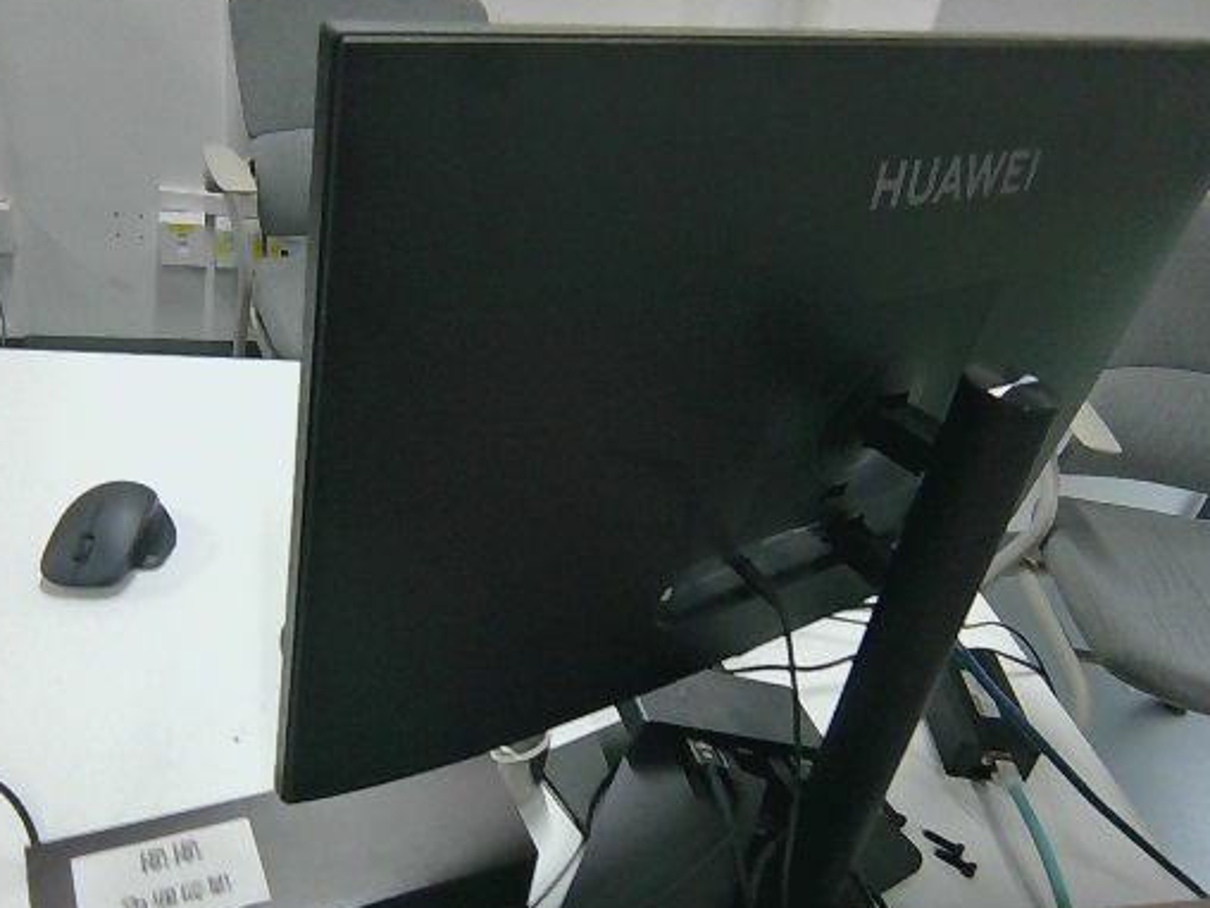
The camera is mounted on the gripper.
**Question:** If the mouse at pixel (117, 530) and the black monitor at pixel (641, 275) traded places in a tray, with the mouse at pixel (117, 530) moving to where the black monitor at pixel (641, 275) is, which way in the image would the mouse at pixel (117, 530) move, left or right?
**Answer:** right

**Question:** Which is horizontally closer to the image's right edge, the black monitor at pixel (641, 275) or the mouse at pixel (117, 530)?
**Answer:** the black monitor

**Question:** Sorting objects by depth in ascending order, with depth measured from the camera, which comes last, the black monitor at pixel (641, 275) or the mouse at pixel (117, 530)?
**Answer:** the mouse

**Question:** Which of the black monitor at pixel (641, 275) or the mouse at pixel (117, 530) could the wrist camera touch with a shorter straight move?
**Answer:** the black monitor

**Question:** In image coordinates where y increases downward, which object has the smaller y value: the black monitor at pixel (641, 275) or the mouse at pixel (117, 530)?
**Answer:** the black monitor

